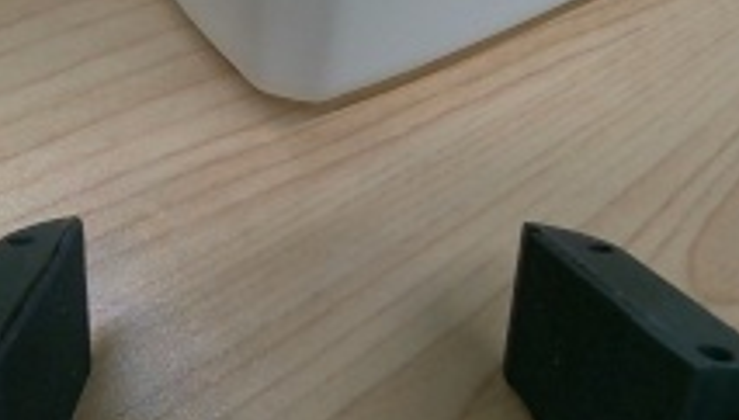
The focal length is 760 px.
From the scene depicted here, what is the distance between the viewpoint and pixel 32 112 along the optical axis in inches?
4.80

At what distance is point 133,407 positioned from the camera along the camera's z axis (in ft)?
0.327

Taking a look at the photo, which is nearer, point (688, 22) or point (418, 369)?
point (418, 369)

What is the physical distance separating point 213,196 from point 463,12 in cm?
5.0

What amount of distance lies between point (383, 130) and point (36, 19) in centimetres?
6.8

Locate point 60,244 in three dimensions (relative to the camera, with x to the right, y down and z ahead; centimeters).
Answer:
(-3.4, 0.4, 7.9)

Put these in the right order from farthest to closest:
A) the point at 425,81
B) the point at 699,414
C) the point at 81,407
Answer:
the point at 425,81 > the point at 81,407 > the point at 699,414

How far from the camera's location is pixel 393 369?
0.360 ft

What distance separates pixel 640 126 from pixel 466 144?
0.031m

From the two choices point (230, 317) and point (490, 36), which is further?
point (490, 36)

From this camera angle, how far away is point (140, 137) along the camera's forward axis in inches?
4.84

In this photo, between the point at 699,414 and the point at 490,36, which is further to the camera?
the point at 490,36

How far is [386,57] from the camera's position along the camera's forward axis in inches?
4.86

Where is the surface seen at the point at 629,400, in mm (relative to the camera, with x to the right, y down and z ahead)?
(24, 18, 77)

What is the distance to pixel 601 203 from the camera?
13.1 centimetres

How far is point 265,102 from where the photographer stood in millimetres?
131

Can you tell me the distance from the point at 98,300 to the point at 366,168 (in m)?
0.048

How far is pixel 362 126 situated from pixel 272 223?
0.083ft

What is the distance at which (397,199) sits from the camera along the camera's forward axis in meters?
0.125

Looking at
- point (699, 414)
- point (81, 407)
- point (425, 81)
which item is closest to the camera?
point (699, 414)

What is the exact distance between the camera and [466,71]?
14.2cm

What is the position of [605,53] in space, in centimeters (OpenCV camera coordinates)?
(4.2, -2.9, 15.0)

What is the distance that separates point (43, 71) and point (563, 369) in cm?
9.8
